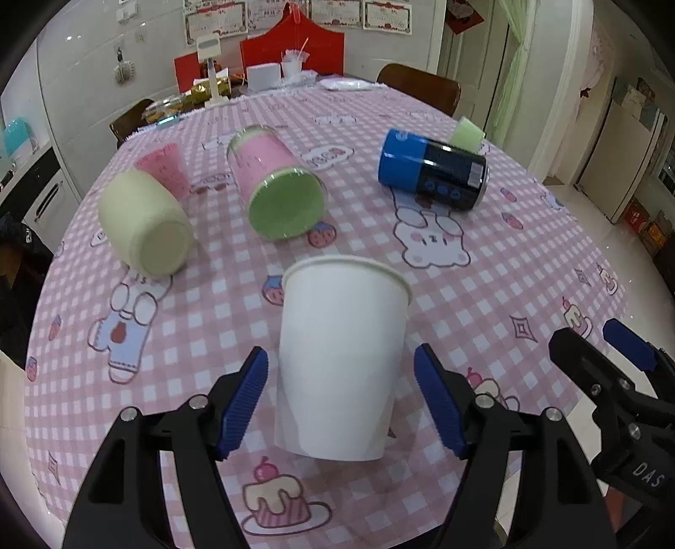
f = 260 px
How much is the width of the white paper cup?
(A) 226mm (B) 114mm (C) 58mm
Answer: C
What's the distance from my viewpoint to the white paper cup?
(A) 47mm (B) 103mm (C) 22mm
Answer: B
